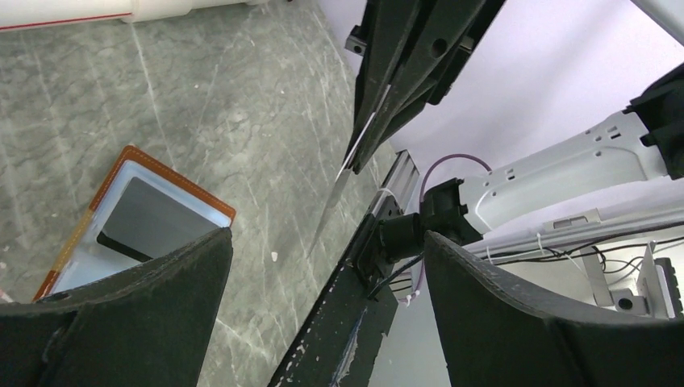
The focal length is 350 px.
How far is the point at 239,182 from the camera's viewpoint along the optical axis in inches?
13.53

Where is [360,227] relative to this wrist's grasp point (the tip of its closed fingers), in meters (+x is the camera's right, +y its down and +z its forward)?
(0.035, 0.030, 0.366)

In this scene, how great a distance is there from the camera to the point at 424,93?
23.2 cm

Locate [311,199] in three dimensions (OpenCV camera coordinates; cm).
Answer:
(-3.6, 0.5, 43.2)

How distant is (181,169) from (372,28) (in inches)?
7.55

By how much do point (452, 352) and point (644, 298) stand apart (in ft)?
2.76

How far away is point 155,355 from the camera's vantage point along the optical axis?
0.290 ft

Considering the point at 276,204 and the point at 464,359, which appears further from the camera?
the point at 276,204

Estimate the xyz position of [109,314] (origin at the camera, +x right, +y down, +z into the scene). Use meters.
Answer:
(-0.047, 0.024, 0.070)

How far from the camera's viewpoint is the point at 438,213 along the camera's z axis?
0.46 metres

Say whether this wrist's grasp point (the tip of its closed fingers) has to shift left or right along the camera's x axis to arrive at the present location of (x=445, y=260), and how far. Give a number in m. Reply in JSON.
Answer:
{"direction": "right", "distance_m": 0.041}

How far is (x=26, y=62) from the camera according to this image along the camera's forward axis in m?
0.22

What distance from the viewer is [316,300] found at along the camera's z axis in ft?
1.30

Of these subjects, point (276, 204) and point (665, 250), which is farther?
point (665, 250)

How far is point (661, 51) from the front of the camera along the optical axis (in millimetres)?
542

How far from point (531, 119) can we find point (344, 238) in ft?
1.48

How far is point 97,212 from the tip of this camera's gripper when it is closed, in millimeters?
170

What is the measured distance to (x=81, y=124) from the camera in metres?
0.24

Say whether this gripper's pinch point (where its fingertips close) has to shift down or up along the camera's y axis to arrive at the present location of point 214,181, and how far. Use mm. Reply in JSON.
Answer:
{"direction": "up", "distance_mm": 30}

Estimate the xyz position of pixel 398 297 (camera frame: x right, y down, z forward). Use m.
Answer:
(0.089, 0.157, 0.533)

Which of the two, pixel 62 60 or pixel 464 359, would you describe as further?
pixel 62 60

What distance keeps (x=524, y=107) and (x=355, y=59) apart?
1.099 ft

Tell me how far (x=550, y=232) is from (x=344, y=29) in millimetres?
596

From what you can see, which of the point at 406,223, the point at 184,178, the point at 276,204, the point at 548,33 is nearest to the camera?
the point at 184,178

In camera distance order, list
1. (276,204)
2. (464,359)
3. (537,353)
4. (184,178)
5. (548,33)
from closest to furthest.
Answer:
1. (537,353)
2. (464,359)
3. (184,178)
4. (276,204)
5. (548,33)

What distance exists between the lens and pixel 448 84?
0.23 meters

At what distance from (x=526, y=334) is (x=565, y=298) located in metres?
0.02
